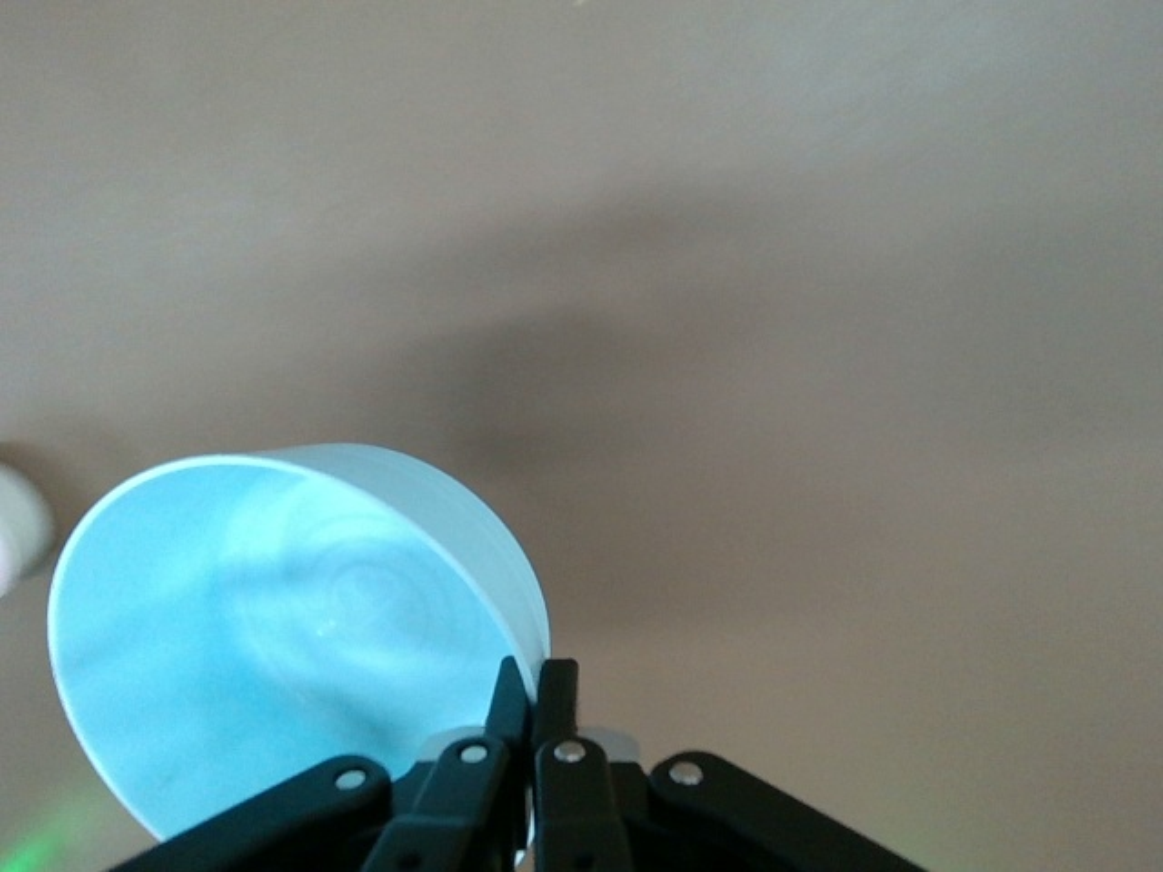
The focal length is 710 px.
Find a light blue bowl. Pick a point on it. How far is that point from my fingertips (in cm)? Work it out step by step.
Where the fingertips would meet: pixel (539, 694), depth ≈ 16.4 cm
Light blue bowl: pixel (264, 616), depth ≈ 20.1 cm
Ahead = object depth − fingertip depth = 20.1 − 16.4 = 3.7 cm
Right of the fingertips ≈ -8.2 cm
Down from the fingertips ≈ -0.9 cm
Straight-line distance = √(ahead² + right² + down²) = √(3.7² + (-8.2)² + (-0.9)²) = 9.0 cm
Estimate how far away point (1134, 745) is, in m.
0.45
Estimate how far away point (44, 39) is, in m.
0.41
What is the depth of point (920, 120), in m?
0.34
